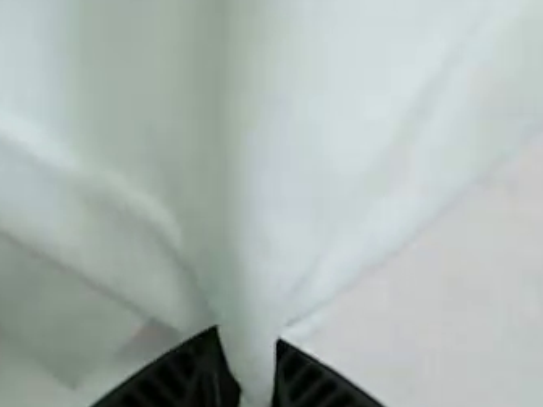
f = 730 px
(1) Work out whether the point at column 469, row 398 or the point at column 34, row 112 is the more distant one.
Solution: point at column 469, row 398
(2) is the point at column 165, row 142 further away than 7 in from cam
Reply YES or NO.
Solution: NO.
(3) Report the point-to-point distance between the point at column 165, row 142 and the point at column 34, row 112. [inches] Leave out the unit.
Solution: 0.9
